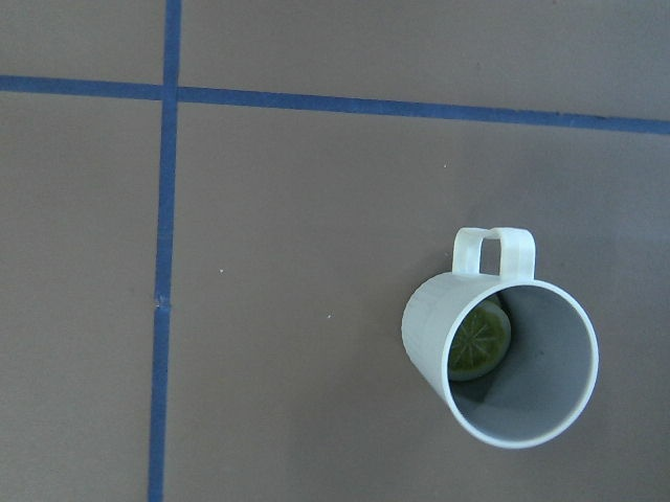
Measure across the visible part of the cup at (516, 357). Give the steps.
Actual span ≈ 10.7 cm
Edge pixels: (452, 272), (568, 426)
Apparent span = √((568 - 452)² + (426 - 272)²) = 193 px
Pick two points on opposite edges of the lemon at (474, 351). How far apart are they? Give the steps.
Actual span ≈ 5.6 cm
Edge pixels: (455, 380), (502, 310)
Apparent span = √((502 - 455)² + (380 - 310)²) = 84 px
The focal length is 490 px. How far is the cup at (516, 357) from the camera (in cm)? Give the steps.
Distance from the camera = focal length × actual span / apparent span = 490 × 10.7 / 193 = 27.2 cm
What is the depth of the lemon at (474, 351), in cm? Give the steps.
Distance from the camera = focal length × actual span / apparent span = 490 × 5.6 / 84 = 32.7 cm
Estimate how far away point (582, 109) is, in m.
0.343
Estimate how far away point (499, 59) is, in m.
0.335
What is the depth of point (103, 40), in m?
0.307
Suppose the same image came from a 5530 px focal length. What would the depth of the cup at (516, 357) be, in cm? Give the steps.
Distance from the camera = focal length × actual span / apparent span = 5530 × 10.7 / 193 = 306.6 cm
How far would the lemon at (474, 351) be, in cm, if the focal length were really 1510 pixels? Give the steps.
Distance from the camera = focal length × actual span / apparent span = 1510 × 5.6 / 84 = 100.7 cm
